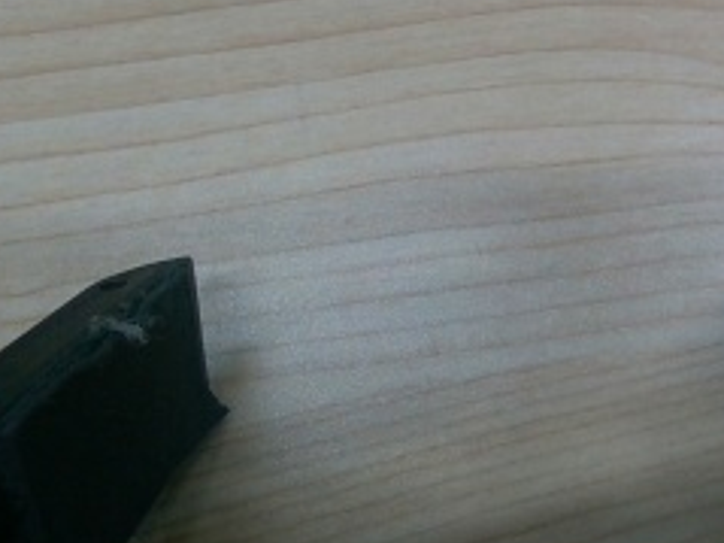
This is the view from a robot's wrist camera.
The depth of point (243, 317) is 11 centimeters.
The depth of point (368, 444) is 10 centimeters.
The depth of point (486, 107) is 12 centimeters.
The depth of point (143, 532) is 10 centimeters.
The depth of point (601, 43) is 12 centimeters.
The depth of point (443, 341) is 10 centimeters.
